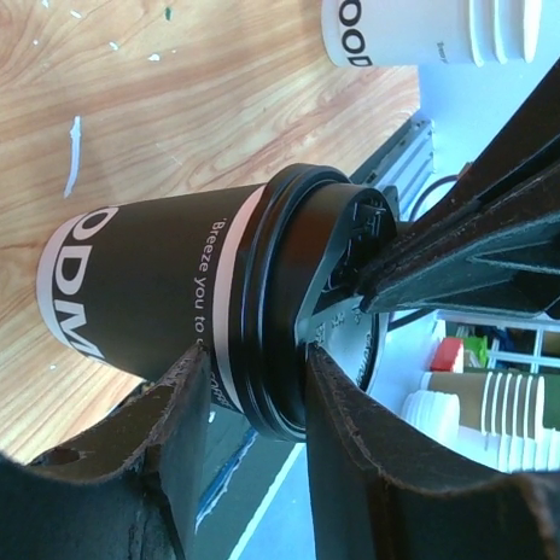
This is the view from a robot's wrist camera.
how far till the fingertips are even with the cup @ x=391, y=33 11.9 inches
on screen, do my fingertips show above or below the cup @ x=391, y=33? below
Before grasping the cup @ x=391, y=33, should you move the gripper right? yes
